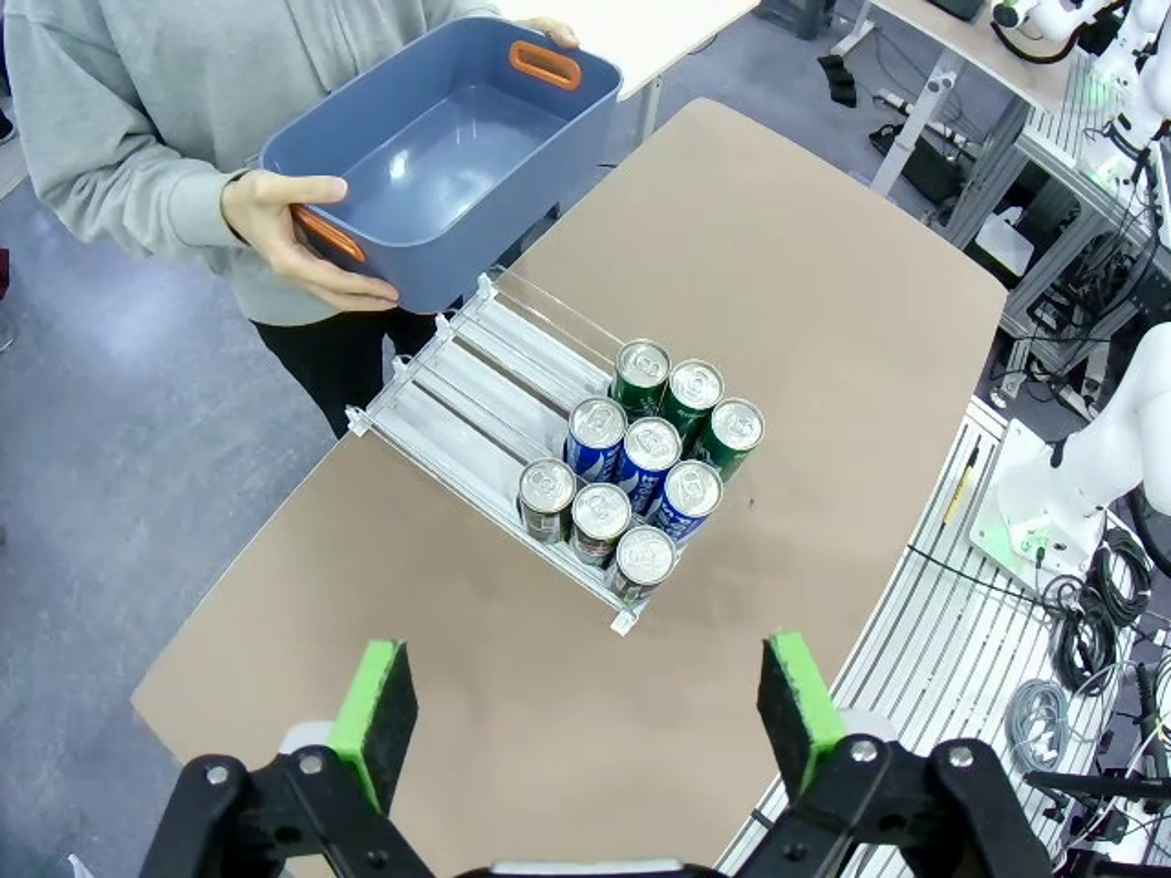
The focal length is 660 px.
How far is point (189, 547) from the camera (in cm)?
149.1
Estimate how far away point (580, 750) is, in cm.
60.4
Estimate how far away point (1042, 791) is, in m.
0.696
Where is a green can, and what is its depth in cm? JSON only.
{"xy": [734, 430], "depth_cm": 59.0}
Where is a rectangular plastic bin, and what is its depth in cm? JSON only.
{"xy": [461, 138], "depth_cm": 57.7}
